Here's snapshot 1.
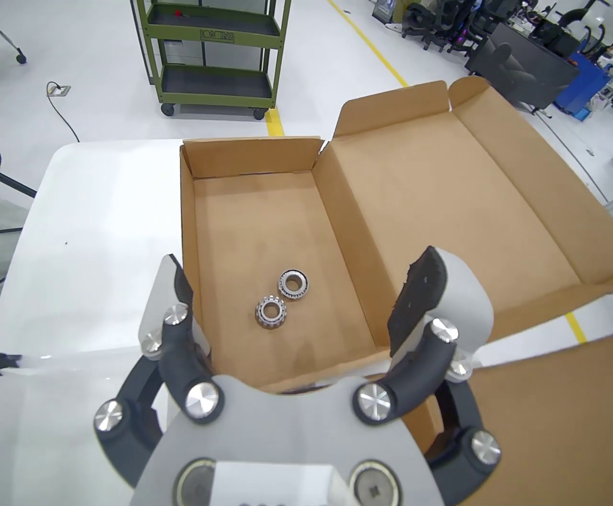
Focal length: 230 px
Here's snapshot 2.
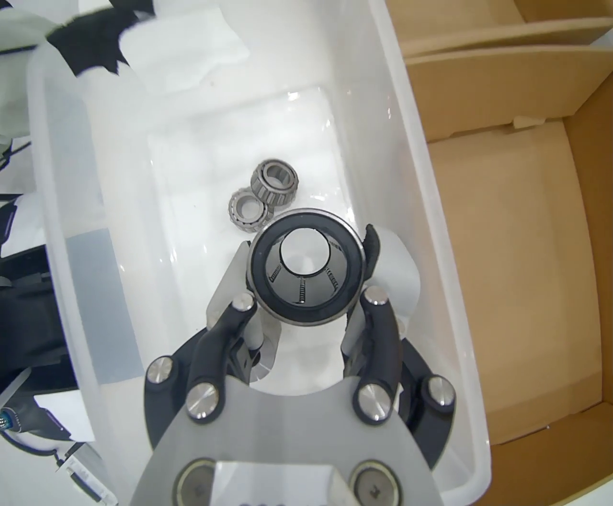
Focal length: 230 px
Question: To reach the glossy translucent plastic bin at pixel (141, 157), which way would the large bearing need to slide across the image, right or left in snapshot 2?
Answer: Left.

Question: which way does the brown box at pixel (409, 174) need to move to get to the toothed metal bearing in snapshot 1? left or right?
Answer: Left.

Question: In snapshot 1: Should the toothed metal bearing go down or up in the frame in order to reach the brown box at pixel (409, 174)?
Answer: Up.

